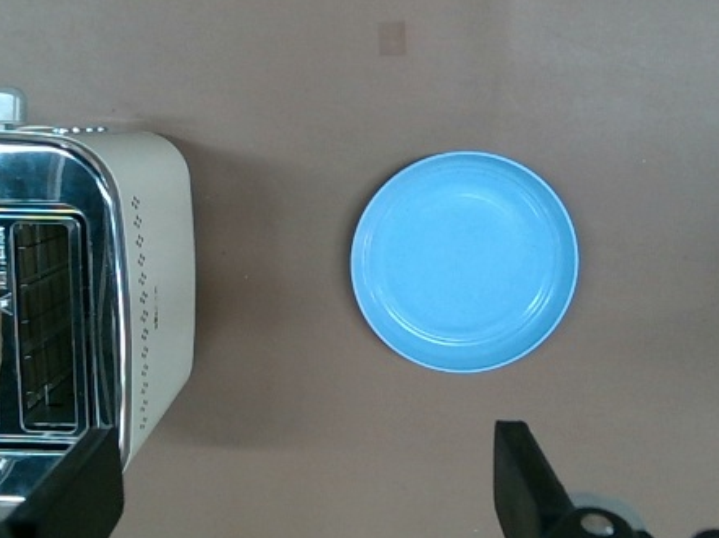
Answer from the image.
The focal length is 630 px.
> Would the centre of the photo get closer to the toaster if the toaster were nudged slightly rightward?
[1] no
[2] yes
2
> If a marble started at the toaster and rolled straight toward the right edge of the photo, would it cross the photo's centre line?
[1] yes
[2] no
1
